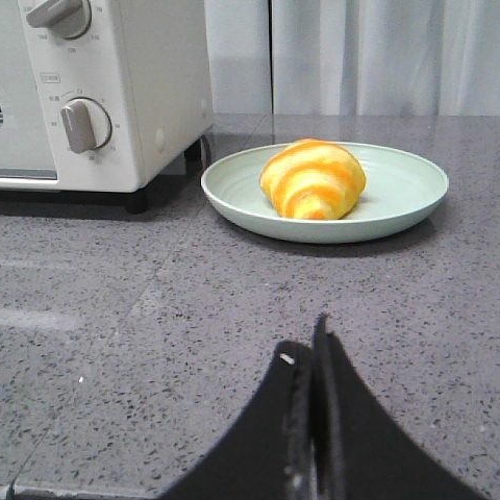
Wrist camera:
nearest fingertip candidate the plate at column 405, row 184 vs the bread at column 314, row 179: the bread
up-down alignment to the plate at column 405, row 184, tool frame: down 4.2 cm
